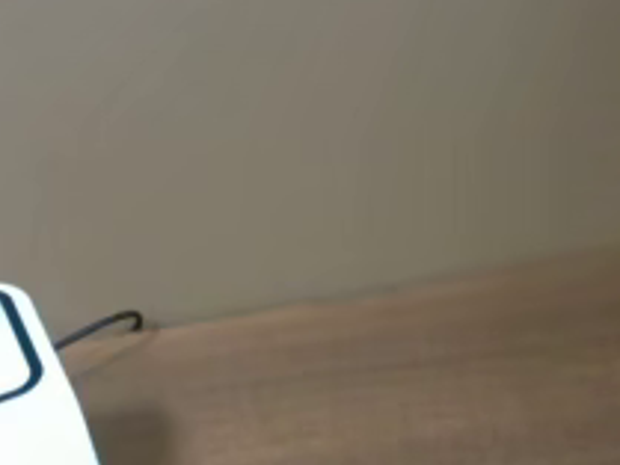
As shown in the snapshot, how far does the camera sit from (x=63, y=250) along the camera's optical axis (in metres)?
0.635

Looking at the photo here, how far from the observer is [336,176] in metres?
0.623

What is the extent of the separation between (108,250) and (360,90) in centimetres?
19.3

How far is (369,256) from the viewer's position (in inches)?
25.31

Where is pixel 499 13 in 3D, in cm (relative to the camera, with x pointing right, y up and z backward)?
(11.8, 13.4, -59.1)

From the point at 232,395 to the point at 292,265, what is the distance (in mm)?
125

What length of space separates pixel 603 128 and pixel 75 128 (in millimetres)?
334

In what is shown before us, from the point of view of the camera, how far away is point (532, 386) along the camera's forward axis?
49.8cm

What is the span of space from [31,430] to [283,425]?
0.428 feet

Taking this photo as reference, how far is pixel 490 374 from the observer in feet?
1.693

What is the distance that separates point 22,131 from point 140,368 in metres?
0.162

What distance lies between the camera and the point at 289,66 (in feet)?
1.961

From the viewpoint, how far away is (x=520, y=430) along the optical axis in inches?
18.15

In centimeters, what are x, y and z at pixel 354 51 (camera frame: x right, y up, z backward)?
(2.9, 11.0, -59.6)

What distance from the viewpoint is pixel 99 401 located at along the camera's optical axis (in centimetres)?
56.5

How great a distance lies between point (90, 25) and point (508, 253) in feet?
0.991

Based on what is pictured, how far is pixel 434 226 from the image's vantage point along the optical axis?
638 mm

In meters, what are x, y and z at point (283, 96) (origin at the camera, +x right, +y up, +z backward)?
(-0.015, 0.083, -0.604)
